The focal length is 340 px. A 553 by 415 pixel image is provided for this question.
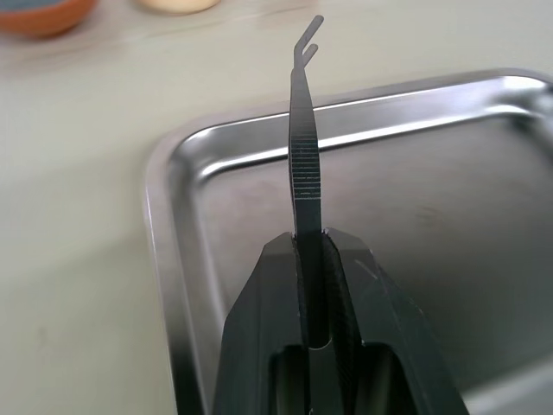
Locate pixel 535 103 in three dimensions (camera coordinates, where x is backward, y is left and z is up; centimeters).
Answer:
(-27.4, -21.0, 8.5)

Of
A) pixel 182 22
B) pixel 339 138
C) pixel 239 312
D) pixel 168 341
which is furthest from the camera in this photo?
pixel 182 22

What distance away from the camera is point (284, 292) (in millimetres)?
67

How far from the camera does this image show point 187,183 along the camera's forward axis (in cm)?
21.3

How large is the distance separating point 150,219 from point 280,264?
0.14 meters

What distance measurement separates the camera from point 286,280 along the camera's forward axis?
7.1 cm

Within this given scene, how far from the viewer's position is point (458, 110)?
0.916 ft

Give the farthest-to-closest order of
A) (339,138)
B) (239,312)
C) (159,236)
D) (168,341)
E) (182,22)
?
1. (182,22)
2. (339,138)
3. (159,236)
4. (168,341)
5. (239,312)

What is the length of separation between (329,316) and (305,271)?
13 millimetres

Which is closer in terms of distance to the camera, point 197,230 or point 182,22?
point 197,230

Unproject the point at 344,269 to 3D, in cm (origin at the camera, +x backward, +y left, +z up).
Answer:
(-7.2, -1.4, -1.3)

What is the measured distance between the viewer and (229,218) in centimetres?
21.1

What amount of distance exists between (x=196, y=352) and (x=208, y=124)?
0.15 metres

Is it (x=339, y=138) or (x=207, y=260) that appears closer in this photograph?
(x=207, y=260)

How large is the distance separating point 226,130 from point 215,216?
62 millimetres

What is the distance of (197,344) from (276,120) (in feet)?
0.51

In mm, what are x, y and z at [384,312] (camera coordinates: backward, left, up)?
(-62, -19, -19)

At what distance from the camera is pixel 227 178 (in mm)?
230

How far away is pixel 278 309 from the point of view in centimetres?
6.4

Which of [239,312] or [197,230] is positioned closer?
[239,312]

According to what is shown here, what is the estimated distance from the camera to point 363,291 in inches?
2.60

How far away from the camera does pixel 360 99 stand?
0.26m

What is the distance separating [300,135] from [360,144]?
172mm
